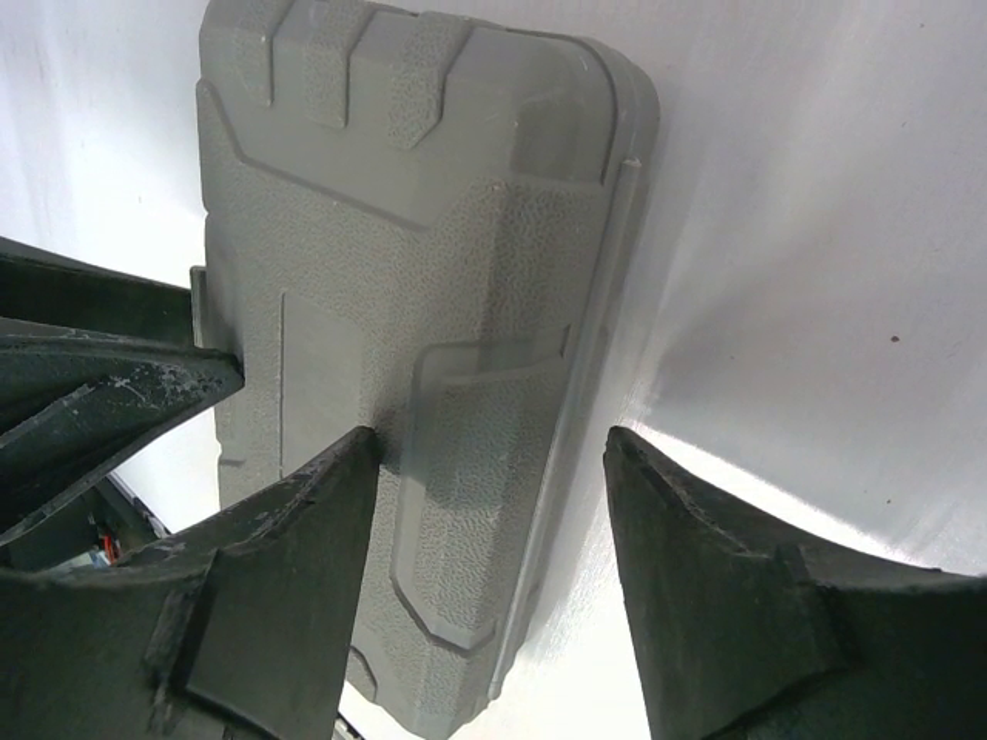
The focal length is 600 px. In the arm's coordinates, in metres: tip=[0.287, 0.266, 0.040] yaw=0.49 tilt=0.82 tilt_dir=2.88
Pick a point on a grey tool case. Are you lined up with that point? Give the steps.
Grey tool case: pixel (423, 181)
Going straight down, the gripper lands at: (490, 437)
Offset right in the image: about -0.004 m
Offset up in the image: about 0.061 m
Image right, in the arm's axes = (cos(yaw), sin(yaw)) = (cos(0.49), sin(0.49)) = (0.882, 0.471)
Image up, in the arm's axes = (-sin(yaw), cos(yaw)) = (-0.471, 0.882)
Move = offset right * image right + offset up * image up = -0.004 * (0.882, 0.471) + 0.061 * (-0.471, 0.882) = (-0.032, 0.052) m
Goal = tip + move = (0.287, 0.266) + (-0.032, 0.052) = (0.255, 0.318) m
Length of the move = sqrt((-0.032)^2 + 0.052^2) = 0.061 m
Lined up (within 0.02 m)? 0.061 >= 0.02, so no
